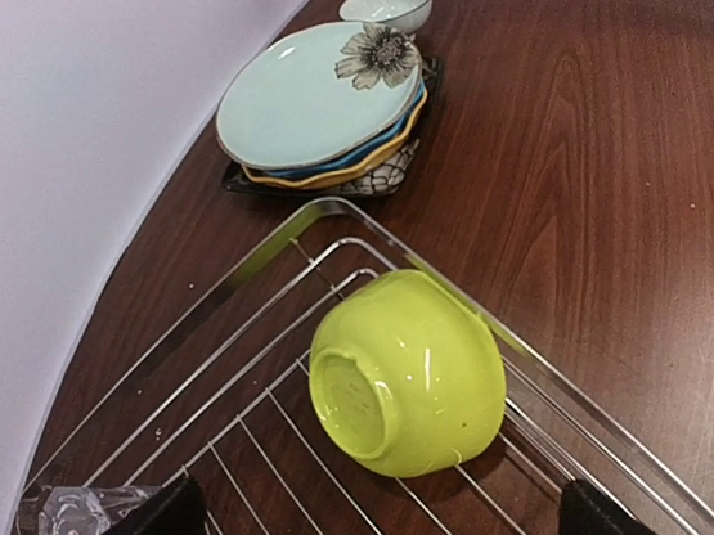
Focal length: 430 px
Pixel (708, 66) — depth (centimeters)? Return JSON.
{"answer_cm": 32.7}
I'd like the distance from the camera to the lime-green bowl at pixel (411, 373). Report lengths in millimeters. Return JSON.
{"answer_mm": 178}
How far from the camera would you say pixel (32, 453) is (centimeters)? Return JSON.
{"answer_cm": 36.6}
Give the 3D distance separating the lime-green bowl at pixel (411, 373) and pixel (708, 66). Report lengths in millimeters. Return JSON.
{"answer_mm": 468}
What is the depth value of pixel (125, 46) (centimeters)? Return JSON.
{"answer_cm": 42.4}
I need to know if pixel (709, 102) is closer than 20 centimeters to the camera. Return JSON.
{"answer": false}
